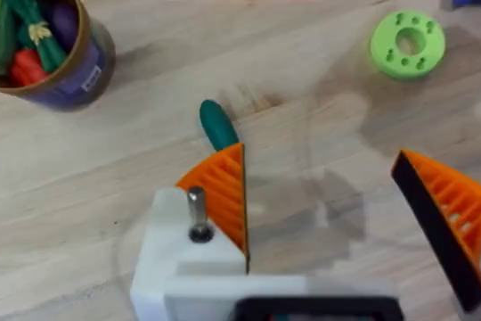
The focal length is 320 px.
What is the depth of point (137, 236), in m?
0.404
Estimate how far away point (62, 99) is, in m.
0.394
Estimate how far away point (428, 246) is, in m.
0.398
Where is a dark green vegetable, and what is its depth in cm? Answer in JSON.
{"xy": [218, 124], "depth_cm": 40.0}
